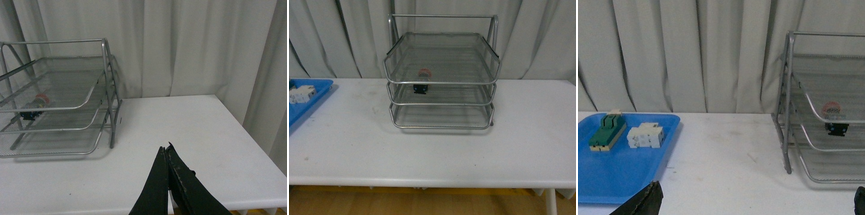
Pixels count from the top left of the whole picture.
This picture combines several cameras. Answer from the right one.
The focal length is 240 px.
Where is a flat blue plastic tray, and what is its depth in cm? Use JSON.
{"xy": [595, 166], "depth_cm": 51.6}
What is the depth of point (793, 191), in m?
0.463
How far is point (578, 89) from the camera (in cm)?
69.0
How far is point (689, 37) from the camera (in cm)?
60.2
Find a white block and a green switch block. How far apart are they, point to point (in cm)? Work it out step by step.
White block: pixel (646, 136), depth ≈ 56.5 cm
Green switch block: pixel (607, 131), depth ≈ 59.0 cm
Offset in the image plane ≈ 10.8 cm
Depth offset = 59.0 - 56.5 = 2.5 cm
Total distance = √(offset in the image plane² + depth offset²) = √(10.8² + 2.5²) = 11.1 cm
